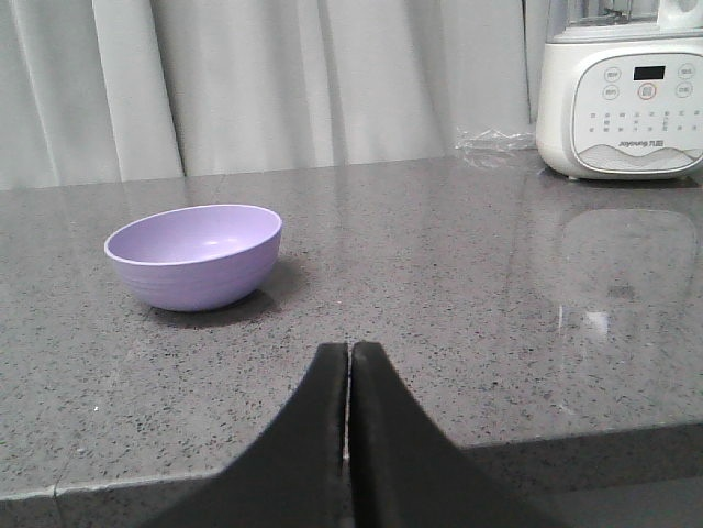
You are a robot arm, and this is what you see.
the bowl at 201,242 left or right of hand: left
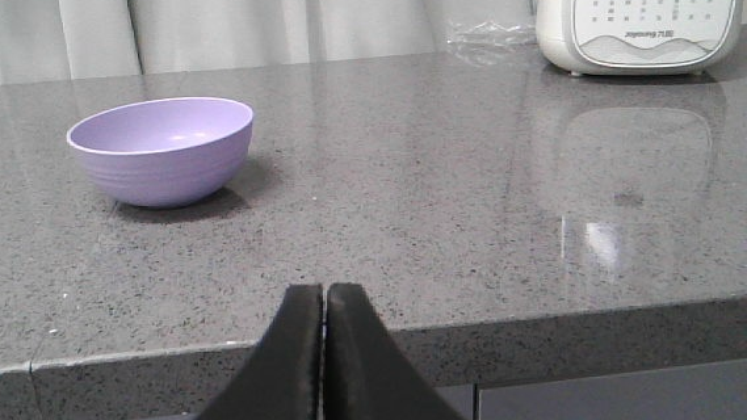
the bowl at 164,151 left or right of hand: left
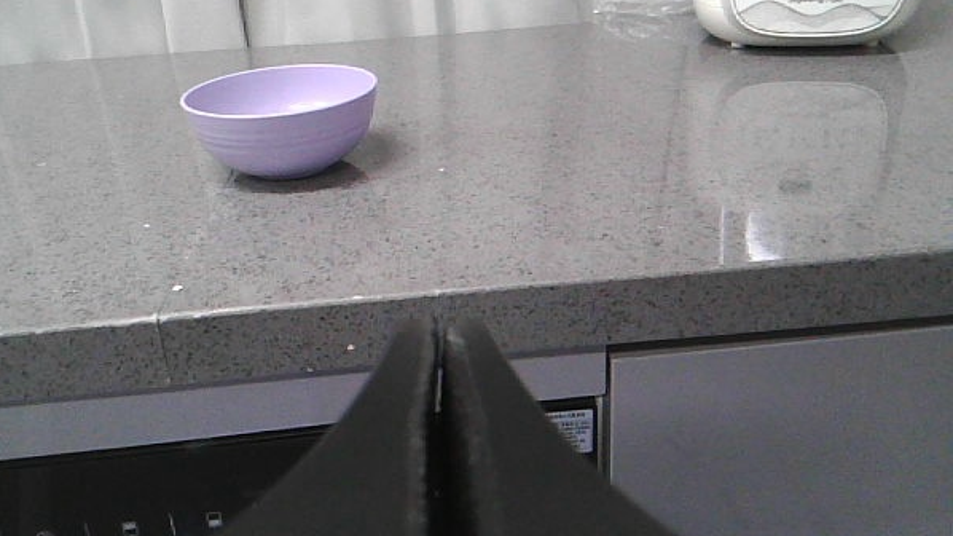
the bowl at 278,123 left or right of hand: left
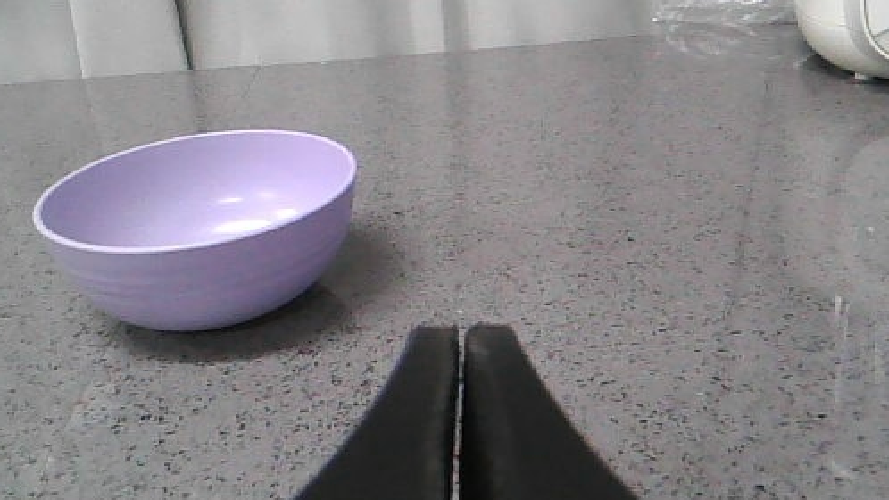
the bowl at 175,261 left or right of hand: left
